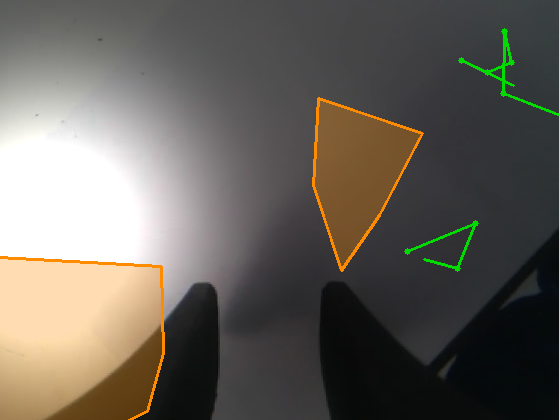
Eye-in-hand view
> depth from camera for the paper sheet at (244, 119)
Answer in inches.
5.3 inches
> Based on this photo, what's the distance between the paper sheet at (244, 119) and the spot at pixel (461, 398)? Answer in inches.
3.5 inches
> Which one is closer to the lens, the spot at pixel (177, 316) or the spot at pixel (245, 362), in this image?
the spot at pixel (177, 316)
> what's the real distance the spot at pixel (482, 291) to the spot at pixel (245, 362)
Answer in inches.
2.5 inches
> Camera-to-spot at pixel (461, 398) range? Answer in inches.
2.9 inches
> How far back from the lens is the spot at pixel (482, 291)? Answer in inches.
5.0 inches
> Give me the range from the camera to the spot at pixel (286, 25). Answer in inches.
5.4 inches
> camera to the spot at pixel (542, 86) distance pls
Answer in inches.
5.2 inches
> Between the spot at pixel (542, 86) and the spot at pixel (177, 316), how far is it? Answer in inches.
4.3 inches
